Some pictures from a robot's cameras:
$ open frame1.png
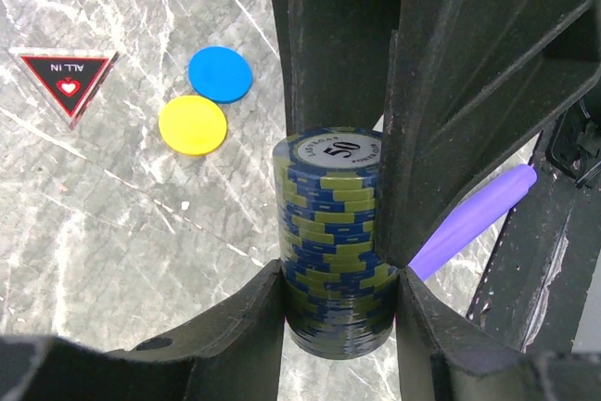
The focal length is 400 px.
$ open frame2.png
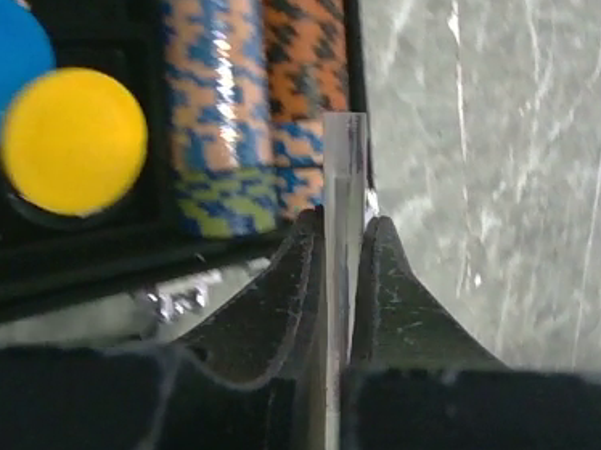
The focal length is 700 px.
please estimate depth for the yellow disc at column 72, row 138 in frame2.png About 0.234 m
